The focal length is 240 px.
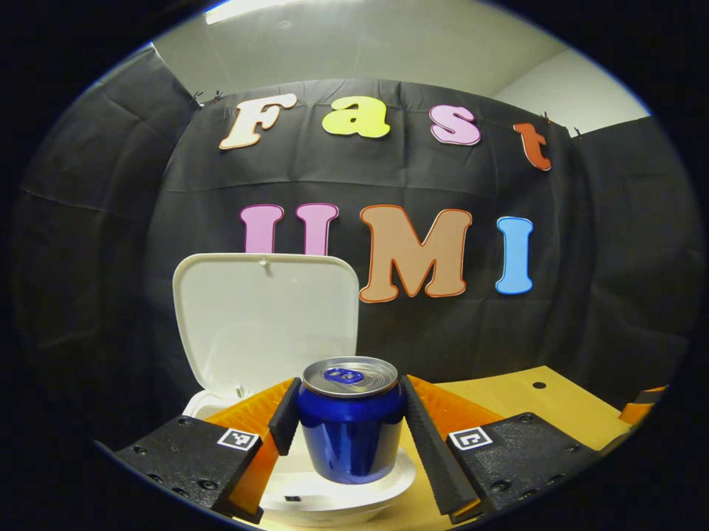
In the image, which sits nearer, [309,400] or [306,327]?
[309,400]

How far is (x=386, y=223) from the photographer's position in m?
0.609

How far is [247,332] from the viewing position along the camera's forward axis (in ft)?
0.671

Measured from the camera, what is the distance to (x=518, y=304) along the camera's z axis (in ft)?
2.010

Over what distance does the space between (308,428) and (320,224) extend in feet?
1.881

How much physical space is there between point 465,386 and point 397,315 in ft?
1.199

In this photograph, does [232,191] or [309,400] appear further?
[232,191]

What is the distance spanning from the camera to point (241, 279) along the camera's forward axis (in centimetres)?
19.4

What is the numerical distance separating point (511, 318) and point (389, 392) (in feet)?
2.397

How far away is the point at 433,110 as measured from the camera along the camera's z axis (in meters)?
0.607

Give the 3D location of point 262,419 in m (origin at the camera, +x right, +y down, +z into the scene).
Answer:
(-0.040, 0.076, 0.075)

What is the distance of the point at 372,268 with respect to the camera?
2.040 feet

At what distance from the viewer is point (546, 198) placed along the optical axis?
57.8 cm

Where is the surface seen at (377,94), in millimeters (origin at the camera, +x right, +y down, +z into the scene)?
(82, -707, 623)

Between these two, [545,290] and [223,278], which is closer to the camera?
[223,278]

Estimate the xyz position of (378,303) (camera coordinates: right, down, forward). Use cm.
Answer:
(6.7, 12.0, 63.7)

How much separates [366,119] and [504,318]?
0.863m

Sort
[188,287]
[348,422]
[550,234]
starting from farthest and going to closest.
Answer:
1. [550,234]
2. [188,287]
3. [348,422]

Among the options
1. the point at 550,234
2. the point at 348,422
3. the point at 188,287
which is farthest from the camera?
the point at 550,234

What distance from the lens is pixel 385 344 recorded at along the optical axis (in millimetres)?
650

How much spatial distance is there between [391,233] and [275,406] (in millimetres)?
568

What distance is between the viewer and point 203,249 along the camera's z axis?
635mm

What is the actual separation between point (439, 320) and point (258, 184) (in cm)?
71.3
